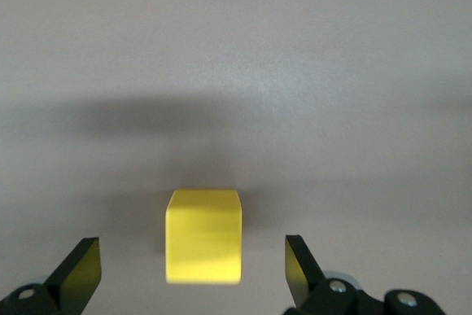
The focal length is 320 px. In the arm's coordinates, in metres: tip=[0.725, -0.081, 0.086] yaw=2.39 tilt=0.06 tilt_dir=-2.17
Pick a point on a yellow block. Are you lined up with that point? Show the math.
Yellow block: at (203, 234)
Where the gripper would land: (195, 225)
Offset right in the picture ≈ 0.005 m
Offset up in the picture ≈ -0.005 m
Picture right, in the arm's axes = (cos(yaw), sin(yaw)) = (cos(2.39), sin(2.39)) = (-0.731, 0.683)
Picture up, in the arm's axes = (-sin(yaw), cos(yaw)) = (-0.683, -0.731)
Move = offset right * picture right + offset up * picture up = 0.005 * (-0.731, 0.683) + (-0.005) * (-0.683, -0.731) = (0.000, 0.007) m
Target = tip + move = (0.725, -0.081) + (0.000, 0.007) = (0.725, -0.074) m
Length of the move = sqrt(0.000^2 + 0.007^2) = 0.007 m
Lined up (within 0.02 m)? 0.007 < 0.02, so yes
